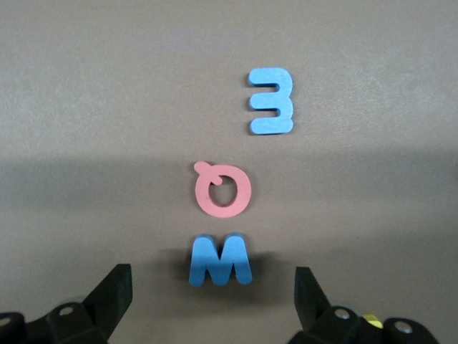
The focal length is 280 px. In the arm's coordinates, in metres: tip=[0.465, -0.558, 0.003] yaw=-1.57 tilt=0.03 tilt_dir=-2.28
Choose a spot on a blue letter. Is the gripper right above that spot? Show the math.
Blue letter: at (205, 259)
Spot straight below the gripper: (214, 276)
Error right in the image ≈ -0.005 m
Error up in the image ≈ 0.011 m
Image right, in the arm's axes = (cos(yaw), sin(yaw)) = (cos(-1.57), sin(-1.57)) = (0.001, -1.000)
Image up, in the arm's axes = (-sin(yaw), cos(yaw)) = (1.000, 0.001)
Move = error right · image right + error up · image up = -0.005 · (0.001, -1.000) + 0.011 · (1.000, 0.001) = (0.011, 0.005) m
New position = tip + move = (0.465, -0.558) + (0.011, 0.005) = (0.476, -0.553) m
Length of the move = √(0.011² + 0.005²) = 0.012 m
Lined up (within 0.02 m)? 0.012 < 0.02, so yes
